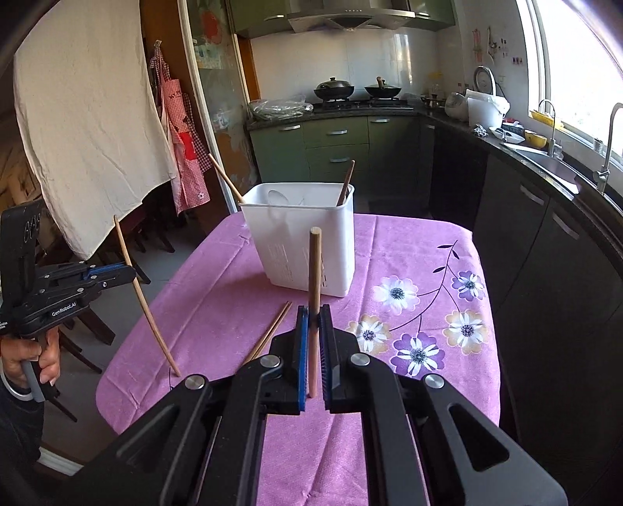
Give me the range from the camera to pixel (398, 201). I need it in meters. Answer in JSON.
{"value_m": 1.88}
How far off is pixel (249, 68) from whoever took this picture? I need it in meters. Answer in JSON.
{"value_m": 1.58}
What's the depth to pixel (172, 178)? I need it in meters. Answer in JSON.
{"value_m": 1.12}
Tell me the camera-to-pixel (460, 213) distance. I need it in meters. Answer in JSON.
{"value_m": 1.14}
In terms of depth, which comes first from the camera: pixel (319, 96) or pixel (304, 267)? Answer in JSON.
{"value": "pixel (304, 267)"}
